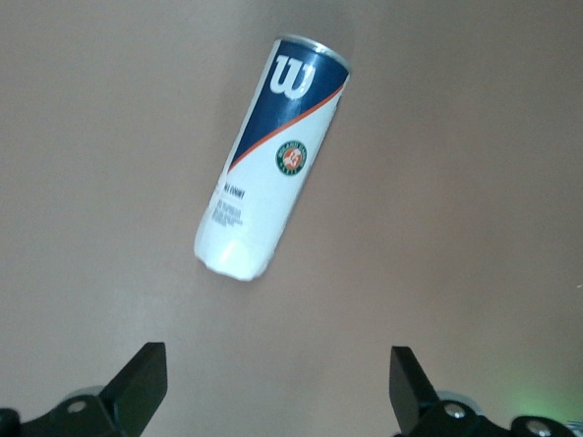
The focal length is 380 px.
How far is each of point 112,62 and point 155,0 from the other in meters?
0.070

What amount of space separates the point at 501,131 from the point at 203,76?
0.338m

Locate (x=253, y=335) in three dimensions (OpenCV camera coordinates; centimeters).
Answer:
(-4.3, 13.3, 43.3)

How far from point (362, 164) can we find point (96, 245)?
0.947 ft

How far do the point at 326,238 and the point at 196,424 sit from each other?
267 millimetres

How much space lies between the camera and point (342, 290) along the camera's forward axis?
44.0cm

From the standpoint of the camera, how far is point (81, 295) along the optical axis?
1.296 ft

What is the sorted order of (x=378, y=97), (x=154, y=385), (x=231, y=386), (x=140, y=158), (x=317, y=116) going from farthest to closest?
(x=231, y=386)
(x=378, y=97)
(x=140, y=158)
(x=317, y=116)
(x=154, y=385)

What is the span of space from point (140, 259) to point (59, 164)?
0.388 ft

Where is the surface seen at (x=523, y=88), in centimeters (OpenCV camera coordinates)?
(26.6, -14.9, 42.8)

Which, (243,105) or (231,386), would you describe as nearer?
(243,105)

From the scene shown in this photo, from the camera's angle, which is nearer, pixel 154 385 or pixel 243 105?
pixel 154 385

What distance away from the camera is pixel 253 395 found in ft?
1.468

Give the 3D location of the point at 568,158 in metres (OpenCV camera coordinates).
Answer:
(0.340, -0.074, 0.455)

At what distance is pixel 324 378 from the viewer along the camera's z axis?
0.459 meters

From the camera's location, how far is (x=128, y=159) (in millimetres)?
378

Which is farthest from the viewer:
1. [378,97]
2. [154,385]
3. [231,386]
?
[231,386]

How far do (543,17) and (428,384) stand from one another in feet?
1.543

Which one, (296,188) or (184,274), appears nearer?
(296,188)

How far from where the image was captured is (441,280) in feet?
1.504

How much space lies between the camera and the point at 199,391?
0.436 metres

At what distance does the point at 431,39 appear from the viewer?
0.401 meters

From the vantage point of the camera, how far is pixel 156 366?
0.143 m
